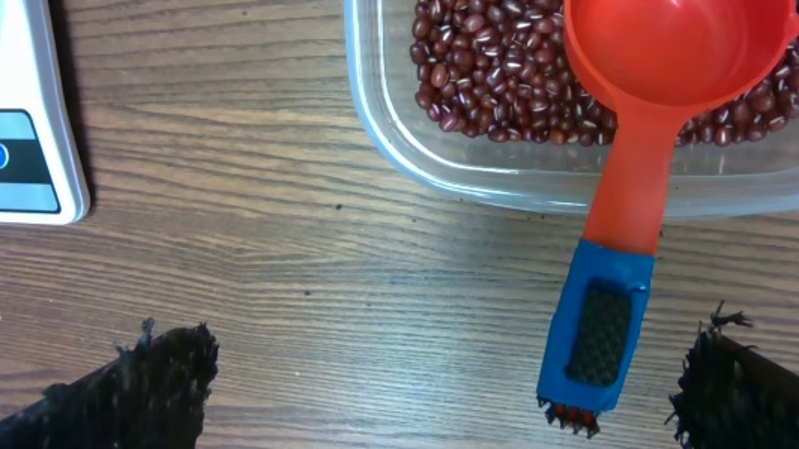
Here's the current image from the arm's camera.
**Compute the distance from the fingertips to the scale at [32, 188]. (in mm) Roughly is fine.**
About 269 millimeters.

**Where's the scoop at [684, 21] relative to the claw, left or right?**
That's right.

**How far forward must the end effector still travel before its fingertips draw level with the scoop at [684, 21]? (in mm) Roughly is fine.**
About 93 millimeters.

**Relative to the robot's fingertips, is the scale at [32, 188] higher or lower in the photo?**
In the photo, the scale at [32, 188] appears higher than the robot's fingertips.

